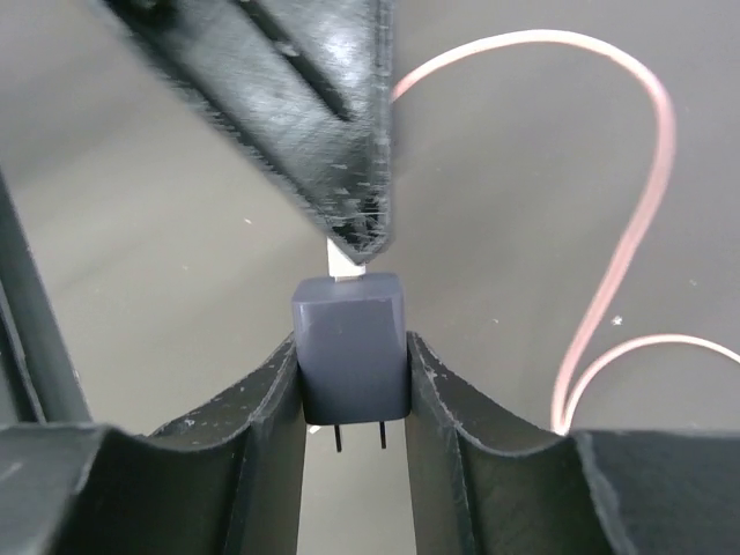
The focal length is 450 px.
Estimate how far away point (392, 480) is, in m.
0.25
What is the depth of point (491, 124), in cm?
30.9
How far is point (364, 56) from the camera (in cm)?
10.2
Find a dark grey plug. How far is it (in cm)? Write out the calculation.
Location: (350, 323)
Opposite edges: (346, 280), (357, 423)
Span in the image = sqrt((357 - 346)**2 + (423 - 280)**2) = 143 px
True span ~ 4.0 cm
Depth = focal length * true span / span in the image = 450 * 4.0 / 143 = 12.6 cm
